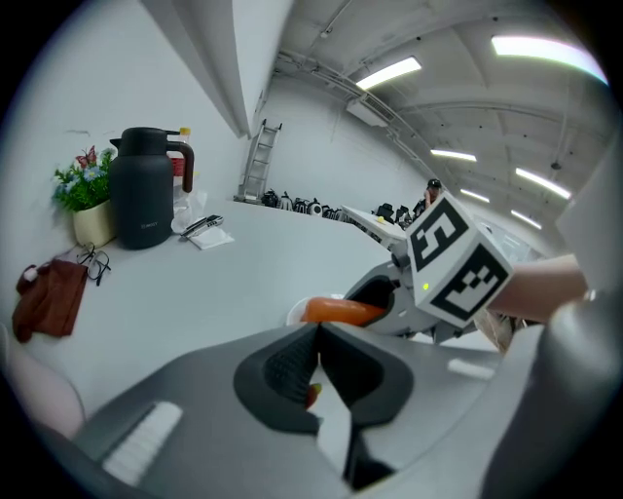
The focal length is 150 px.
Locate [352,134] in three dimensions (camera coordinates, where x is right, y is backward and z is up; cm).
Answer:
(96.1, -307.1, 288.2)

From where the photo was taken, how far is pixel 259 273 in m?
0.254

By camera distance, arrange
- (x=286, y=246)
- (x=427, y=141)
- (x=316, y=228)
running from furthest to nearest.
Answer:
1. (x=427, y=141)
2. (x=316, y=228)
3. (x=286, y=246)

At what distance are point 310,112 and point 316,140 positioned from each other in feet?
2.228

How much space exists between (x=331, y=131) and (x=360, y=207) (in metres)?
2.150

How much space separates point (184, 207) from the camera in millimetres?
257

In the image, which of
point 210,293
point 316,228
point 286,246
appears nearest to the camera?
point 210,293

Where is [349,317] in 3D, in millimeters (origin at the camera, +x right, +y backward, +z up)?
(42, -163, -81)

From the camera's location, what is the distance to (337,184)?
11.620 ft

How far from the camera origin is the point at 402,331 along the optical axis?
0.119m

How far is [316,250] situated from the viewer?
15.76 inches

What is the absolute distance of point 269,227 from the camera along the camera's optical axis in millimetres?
446

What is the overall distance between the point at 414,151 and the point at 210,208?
520.6 centimetres

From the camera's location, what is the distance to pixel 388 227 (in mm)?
1233

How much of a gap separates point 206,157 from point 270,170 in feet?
7.368

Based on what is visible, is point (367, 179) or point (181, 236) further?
point (367, 179)

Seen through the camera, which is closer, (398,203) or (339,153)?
(339,153)

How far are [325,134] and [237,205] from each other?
3.482 meters

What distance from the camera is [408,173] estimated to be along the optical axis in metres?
4.070

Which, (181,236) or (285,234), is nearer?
(181,236)

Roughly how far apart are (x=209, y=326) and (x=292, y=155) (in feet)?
11.642

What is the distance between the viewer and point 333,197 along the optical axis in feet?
12.001

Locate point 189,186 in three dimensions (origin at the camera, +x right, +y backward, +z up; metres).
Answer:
(-0.284, -0.259, 0.142)
